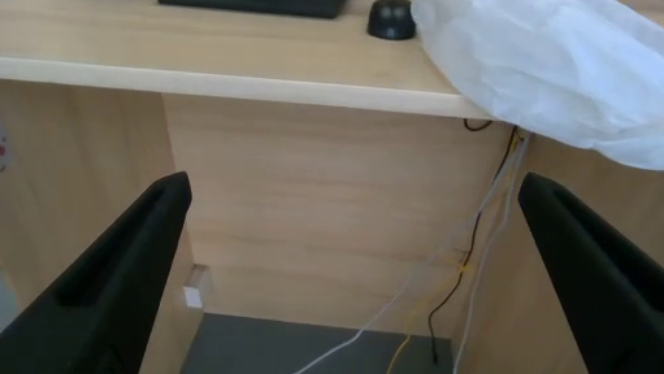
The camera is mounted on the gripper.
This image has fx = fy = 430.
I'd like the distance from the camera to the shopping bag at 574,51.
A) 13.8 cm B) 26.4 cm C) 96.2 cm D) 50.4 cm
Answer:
B
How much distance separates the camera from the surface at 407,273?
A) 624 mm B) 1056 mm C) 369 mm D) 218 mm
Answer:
B
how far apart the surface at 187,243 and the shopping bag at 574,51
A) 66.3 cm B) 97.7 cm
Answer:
B
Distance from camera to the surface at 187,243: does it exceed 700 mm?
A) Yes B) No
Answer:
A
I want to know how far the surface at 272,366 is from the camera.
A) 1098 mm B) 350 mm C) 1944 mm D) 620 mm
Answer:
A
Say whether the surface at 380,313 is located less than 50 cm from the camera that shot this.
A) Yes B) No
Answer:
B
